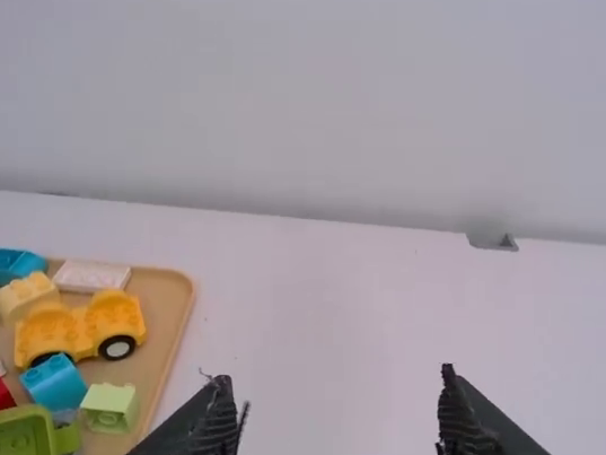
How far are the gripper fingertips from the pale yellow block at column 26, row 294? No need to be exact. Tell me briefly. 0.40 metres.
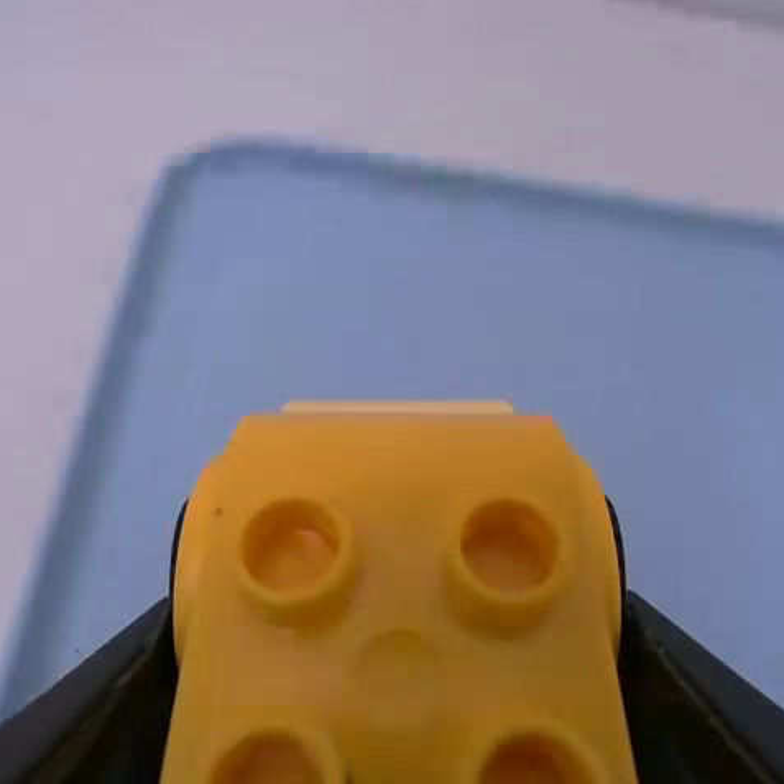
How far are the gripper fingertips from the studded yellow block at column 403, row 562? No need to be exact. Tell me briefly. 0.03 metres.
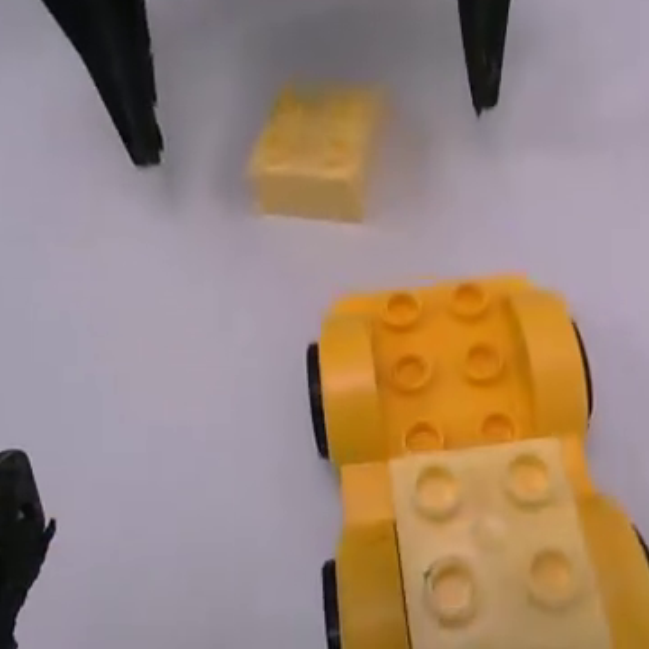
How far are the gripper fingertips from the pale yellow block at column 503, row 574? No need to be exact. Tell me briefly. 0.03 metres.
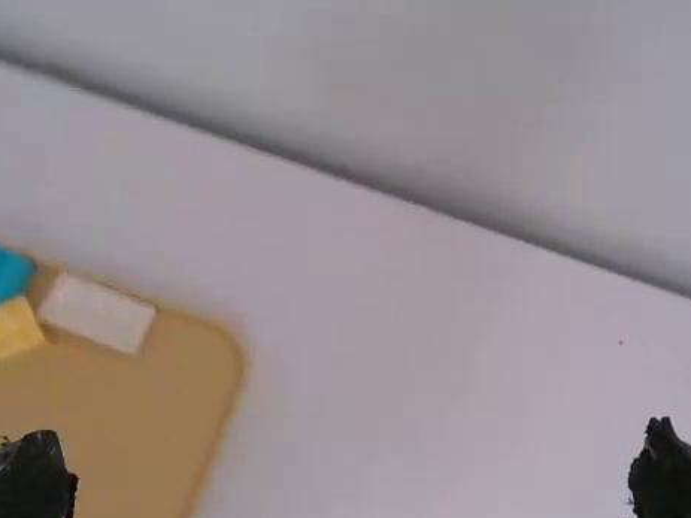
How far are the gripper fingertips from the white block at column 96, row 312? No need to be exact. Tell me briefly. 0.31 metres.
